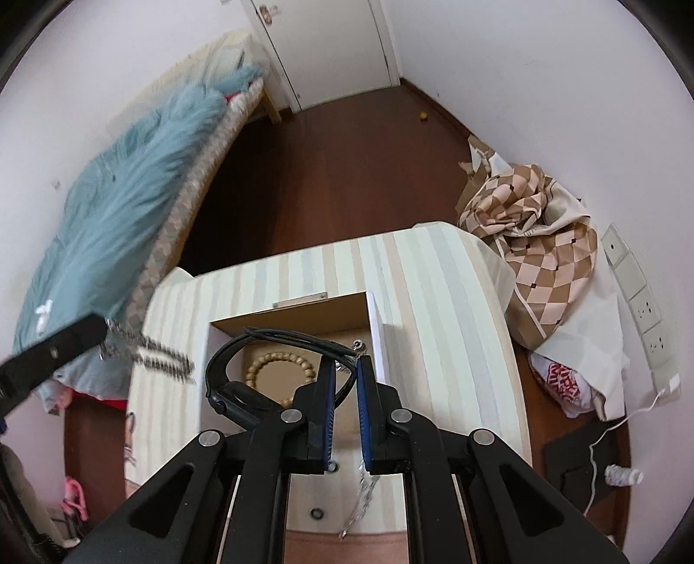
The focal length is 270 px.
(1) Which is the far one, pixel x=292, y=514 or pixel x=504, y=132?
Solution: I think pixel x=504, y=132.
(2) Which is the far one, pixel x=373, y=177 or pixel x=245, y=500?
Solution: I think pixel x=373, y=177.
(3) Which is the far one, pixel x=545, y=293 or pixel x=267, y=424?
Solution: I think pixel x=545, y=293.
(4) If you stretched a string from pixel x=265, y=234 straight to pixel x=545, y=293, how long would it be? Measure in inches.
Solution: Somewhere around 41.1 inches.
(5) Looking at this photo, what's the depth of pixel x=265, y=234? Measure in inches.
Solution: Estimated at 43.4 inches.
